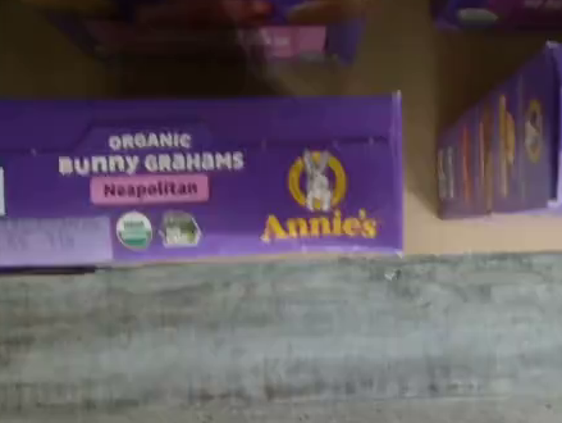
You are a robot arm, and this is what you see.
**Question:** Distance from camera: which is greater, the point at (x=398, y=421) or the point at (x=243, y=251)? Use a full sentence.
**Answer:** Of the point at (x=398, y=421) and the point at (x=243, y=251), the one with the larger depth is the point at (x=398, y=421).

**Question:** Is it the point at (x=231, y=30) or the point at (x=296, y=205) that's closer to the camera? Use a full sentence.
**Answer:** Comparing the point at (x=231, y=30) with the point at (x=296, y=205), the nearer to the camera is the point at (x=296, y=205).

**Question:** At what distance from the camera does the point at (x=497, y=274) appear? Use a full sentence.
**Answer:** The distance between the lens and the point at (x=497, y=274) is 18.6 inches.

